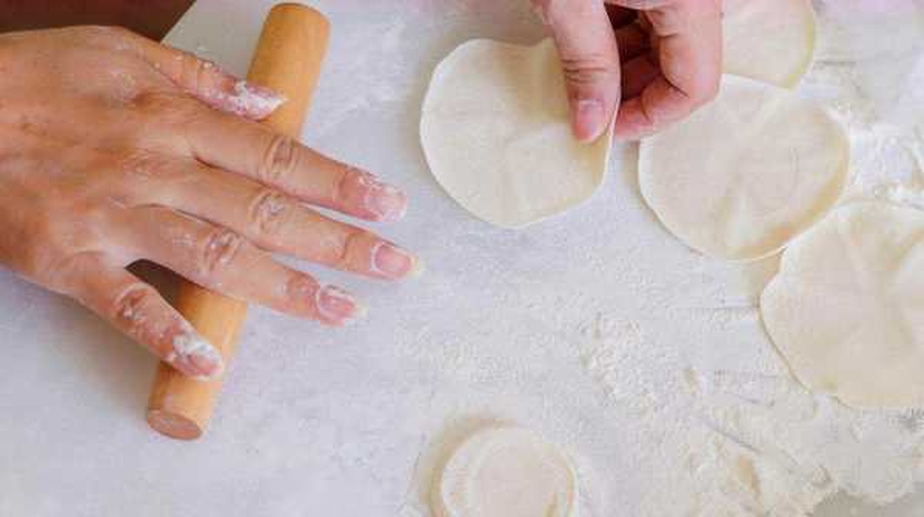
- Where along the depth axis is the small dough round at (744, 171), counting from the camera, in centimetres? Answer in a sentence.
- In camera coordinates, the small dough round at (744, 171) has a depth of 53.2 cm.
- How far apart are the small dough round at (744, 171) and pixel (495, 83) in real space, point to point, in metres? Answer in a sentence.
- The straight-line distance between the small dough round at (744, 171) and pixel (495, 83) is 0.096 m.
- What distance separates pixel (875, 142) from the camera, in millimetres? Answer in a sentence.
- Pixel (875, 142) sits 549 mm from the camera.
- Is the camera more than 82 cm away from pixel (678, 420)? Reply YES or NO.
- NO.
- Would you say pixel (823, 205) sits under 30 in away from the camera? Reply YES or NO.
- YES.
